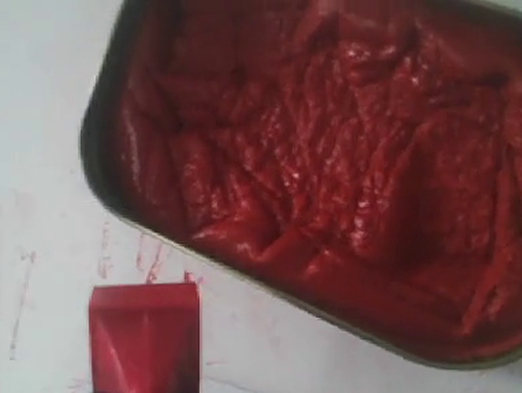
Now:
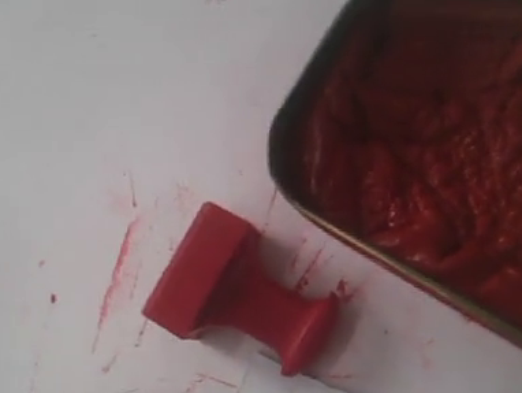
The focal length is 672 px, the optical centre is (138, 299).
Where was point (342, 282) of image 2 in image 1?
[187, 273]
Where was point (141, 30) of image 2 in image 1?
out of view
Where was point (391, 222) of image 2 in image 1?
[214, 214]
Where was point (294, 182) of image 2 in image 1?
[115, 185]
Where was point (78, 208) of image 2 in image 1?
out of view
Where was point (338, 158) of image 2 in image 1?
[155, 153]
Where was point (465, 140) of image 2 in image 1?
[271, 117]
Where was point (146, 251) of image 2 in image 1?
[0, 263]
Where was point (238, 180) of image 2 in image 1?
[71, 179]
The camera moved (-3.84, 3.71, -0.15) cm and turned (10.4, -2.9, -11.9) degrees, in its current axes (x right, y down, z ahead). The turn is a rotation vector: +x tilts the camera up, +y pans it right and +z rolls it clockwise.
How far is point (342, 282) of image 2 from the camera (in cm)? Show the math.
Same point in image 1: (187, 273)
Lens distortion: small
With the camera's turn undone = (187, 273) rotated by (-10.4, 2.9, 11.9) degrees = (214, 409)
Shift in x = 214 − 342 = -128 px
Pixels from centre = 214 − 138 = 76 px
Depth = (focal length × move right − pixels from centre × move ahead) ÷ shift = (672 × (-3.84) − 76 × (-0.15)) ÷ (-128) = (-2580.48 − (-11.4)) ÷ (-128) = -2569.08 ÷ (-128) = 20.1 cm
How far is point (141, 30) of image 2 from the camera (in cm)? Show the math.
Same point in image 1: out of view, so can't triangulate
Estimated depth ≈ 24.0 cm
